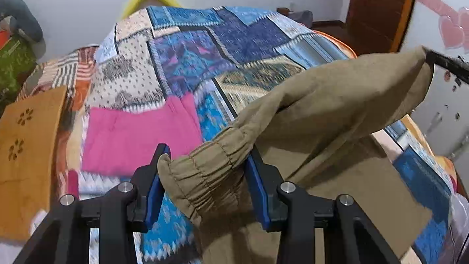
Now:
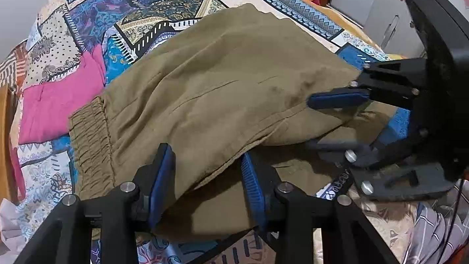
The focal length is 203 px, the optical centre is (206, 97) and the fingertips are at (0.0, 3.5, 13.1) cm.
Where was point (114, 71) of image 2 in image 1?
[211, 134]
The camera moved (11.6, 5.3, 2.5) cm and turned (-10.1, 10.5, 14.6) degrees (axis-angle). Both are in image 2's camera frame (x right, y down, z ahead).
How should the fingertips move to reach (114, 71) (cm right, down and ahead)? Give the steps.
Same point in image 1: (211, 134)
Lens distortion: too large to triangulate
Depth ≈ 31.8 cm
Right of the camera ≈ -15.7 cm
Down from the camera ≈ -4.5 cm
From the fingertips = (right, down, depth) − fingertips = (-15.7, -4.5, 31.8) − (0.0, 3.5, 13.1) = (-15.7, -8.0, 18.7) cm
Would the fingertips close on that exact spot? no
